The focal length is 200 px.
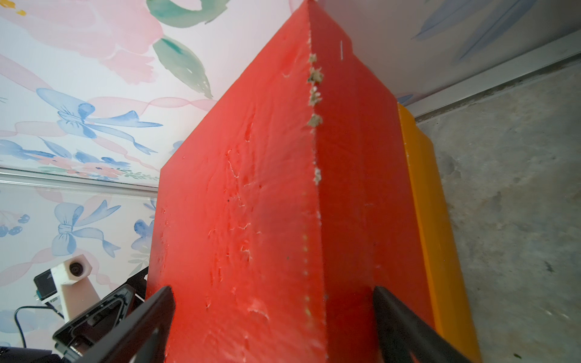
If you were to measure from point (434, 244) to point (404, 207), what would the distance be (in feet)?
0.184

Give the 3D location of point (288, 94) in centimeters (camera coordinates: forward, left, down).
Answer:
(10.0, -0.5, -4.0)

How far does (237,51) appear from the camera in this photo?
0.701 feet

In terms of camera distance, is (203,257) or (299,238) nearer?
(299,238)

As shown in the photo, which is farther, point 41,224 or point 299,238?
point 41,224

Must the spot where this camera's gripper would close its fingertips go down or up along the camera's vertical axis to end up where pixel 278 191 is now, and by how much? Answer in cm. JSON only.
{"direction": "up", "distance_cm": 4.6}

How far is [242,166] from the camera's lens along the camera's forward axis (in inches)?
5.06

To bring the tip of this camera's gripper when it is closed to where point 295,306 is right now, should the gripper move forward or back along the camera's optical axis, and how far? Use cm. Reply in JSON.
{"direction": "back", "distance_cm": 1.7}

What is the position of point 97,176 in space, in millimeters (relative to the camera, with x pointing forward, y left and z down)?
(623, 550, -14)

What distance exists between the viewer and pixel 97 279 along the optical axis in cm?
62.1

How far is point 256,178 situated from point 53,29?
0.839 ft

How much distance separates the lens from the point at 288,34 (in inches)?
4.20

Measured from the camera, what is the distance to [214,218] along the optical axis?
15.3 cm

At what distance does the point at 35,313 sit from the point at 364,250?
848 millimetres

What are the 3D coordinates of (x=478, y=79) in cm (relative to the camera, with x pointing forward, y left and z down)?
(22.9, -22.6, -10.7)

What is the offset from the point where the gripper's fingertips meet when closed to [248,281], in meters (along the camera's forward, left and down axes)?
(0.011, 0.016, -0.002)

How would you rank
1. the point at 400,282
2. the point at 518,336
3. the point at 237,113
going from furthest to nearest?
the point at 518,336, the point at 237,113, the point at 400,282

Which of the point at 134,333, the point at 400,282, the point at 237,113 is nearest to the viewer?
the point at 134,333

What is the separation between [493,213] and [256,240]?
9.72 inches

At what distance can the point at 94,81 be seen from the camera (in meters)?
0.259

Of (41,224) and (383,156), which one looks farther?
(41,224)

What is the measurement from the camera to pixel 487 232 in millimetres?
205

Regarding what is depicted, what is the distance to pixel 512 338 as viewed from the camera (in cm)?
18.4

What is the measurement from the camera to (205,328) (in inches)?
5.45

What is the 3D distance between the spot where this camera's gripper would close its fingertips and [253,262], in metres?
0.020

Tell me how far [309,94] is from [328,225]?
0.052 metres

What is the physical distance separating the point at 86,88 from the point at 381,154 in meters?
0.366
